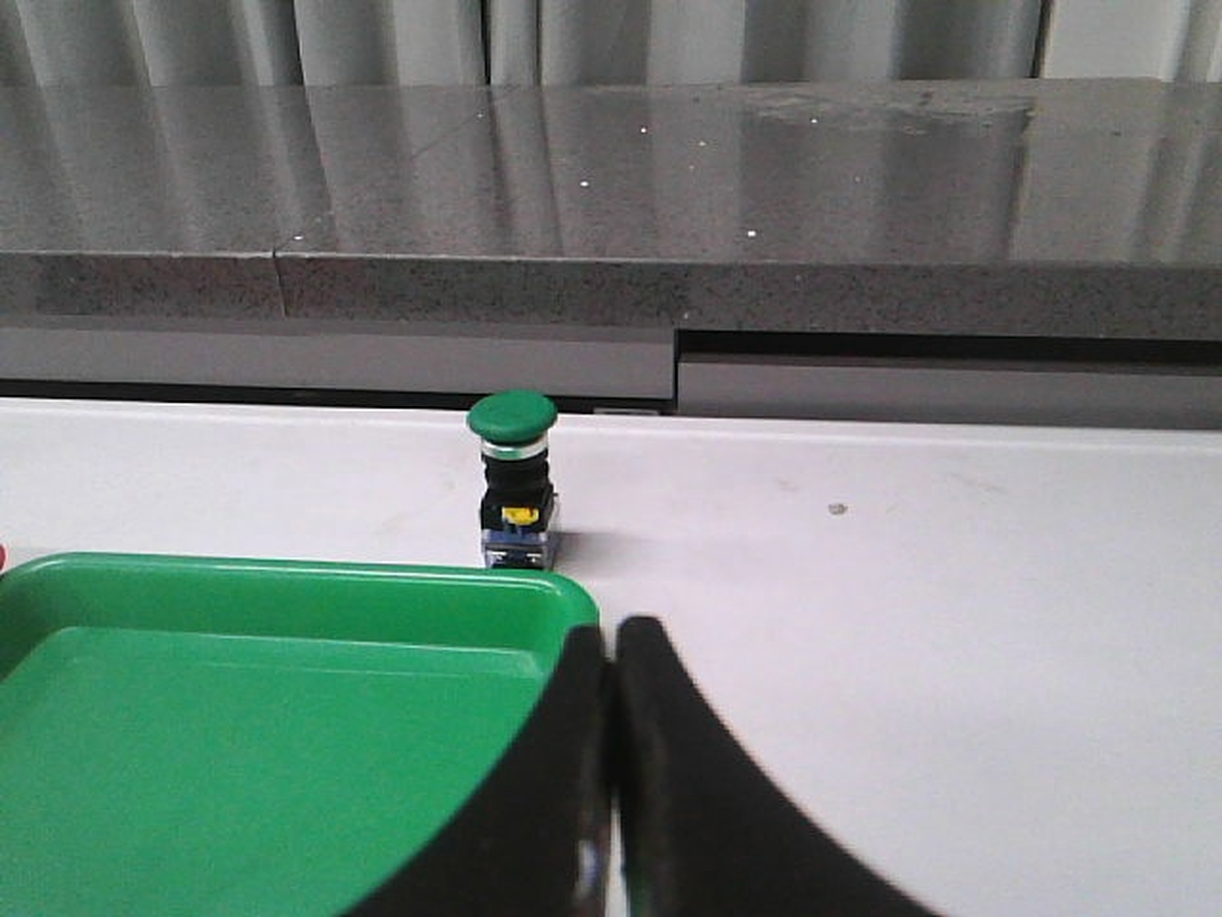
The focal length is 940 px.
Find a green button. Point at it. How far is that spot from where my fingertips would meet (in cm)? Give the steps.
Where the fingertips would meet: at (629, 694), depth ~ 11.7 cm
Green button: at (510, 419), depth ~ 39.0 cm
Forward = object depth - fingertip depth = 39.0 - 11.7 = 27.3 cm
Right of the fingertips ~ -4.2 cm
Down from the fingertips ~ -3.9 cm
Total distance = sqrt(forward**2 + right**2 + down**2) = sqrt(27.3**2 + (-4.2)**2 + (-3.9)**2) = 27.9 cm
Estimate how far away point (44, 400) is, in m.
0.59
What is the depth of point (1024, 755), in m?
0.33
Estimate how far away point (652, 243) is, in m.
0.53
